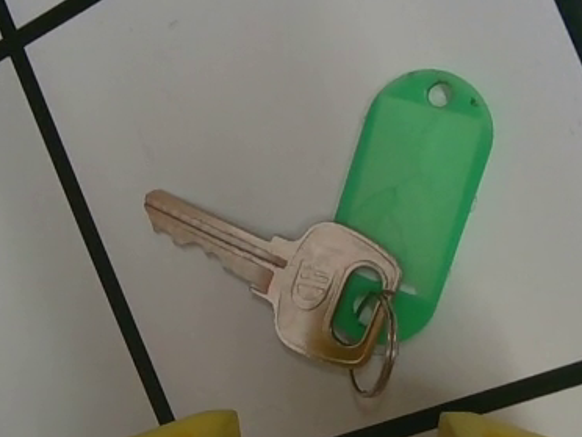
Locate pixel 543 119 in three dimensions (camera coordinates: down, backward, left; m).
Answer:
(-0.016, -0.099, -0.042)

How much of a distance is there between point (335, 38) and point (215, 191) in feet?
0.12

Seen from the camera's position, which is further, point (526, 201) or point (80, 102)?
point (80, 102)

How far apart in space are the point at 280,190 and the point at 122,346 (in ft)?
0.16

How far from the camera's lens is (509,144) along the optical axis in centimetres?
10.1

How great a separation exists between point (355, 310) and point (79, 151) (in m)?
0.07

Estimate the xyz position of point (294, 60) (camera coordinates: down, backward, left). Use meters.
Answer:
(-0.029, -0.112, -0.001)

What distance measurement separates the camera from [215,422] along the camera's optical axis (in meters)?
0.09

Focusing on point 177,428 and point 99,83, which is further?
point 99,83

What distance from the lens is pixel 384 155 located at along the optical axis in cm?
10.7

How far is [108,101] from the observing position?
0.12 meters

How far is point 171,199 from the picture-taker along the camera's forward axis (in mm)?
122

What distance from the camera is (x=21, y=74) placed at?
5.18 inches

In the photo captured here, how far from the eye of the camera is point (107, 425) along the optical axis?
133 mm

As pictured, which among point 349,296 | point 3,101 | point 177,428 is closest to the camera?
point 177,428

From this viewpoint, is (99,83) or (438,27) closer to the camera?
(438,27)

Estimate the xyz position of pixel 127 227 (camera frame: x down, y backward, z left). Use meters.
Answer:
(0.002, -0.127, 0.033)

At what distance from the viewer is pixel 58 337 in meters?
0.14

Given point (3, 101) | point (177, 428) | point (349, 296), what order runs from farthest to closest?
1. point (3, 101)
2. point (349, 296)
3. point (177, 428)

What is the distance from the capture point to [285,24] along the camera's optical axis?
11.2cm

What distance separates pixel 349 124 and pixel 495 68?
0.03m

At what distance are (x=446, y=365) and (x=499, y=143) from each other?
0.131ft

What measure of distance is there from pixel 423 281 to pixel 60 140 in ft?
0.26
